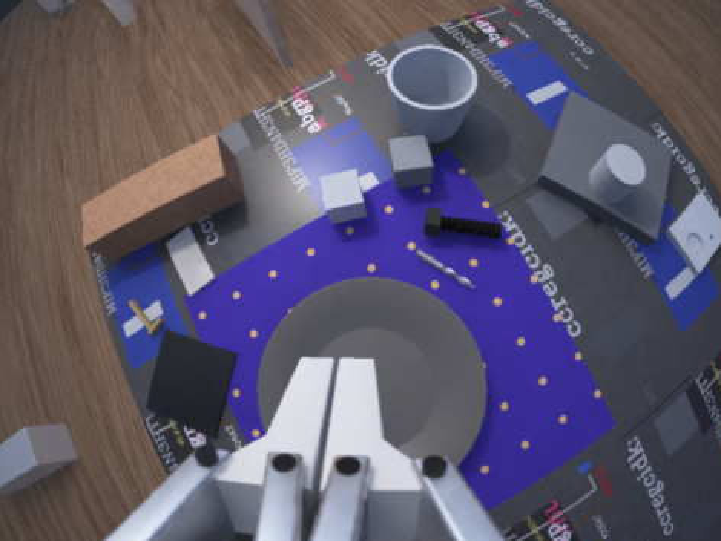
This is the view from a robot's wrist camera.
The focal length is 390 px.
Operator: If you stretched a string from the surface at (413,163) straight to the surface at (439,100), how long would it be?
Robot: about 11.2 centimeters
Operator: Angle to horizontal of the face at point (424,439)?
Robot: about 20 degrees
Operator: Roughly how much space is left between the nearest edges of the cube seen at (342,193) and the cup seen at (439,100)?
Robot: about 7.2 centimeters
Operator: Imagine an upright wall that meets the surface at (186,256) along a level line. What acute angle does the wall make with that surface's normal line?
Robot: about 0 degrees
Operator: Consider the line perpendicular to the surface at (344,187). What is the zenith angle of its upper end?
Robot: about 0 degrees
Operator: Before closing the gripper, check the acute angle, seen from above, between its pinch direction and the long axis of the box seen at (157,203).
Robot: about 19 degrees
